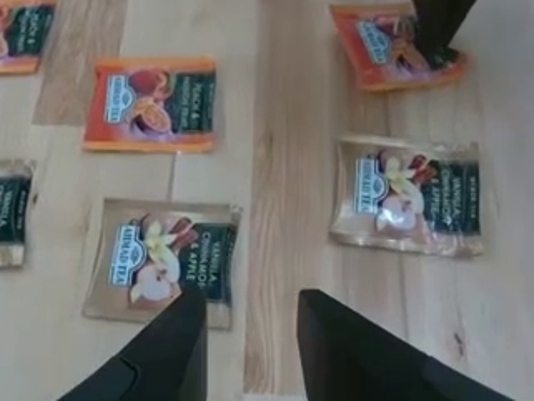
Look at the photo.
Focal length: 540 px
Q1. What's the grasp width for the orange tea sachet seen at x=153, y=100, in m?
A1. It measures about 0.072 m.

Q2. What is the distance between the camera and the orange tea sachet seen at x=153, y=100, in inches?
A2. Roughly 12.6 in from the viewpoint.

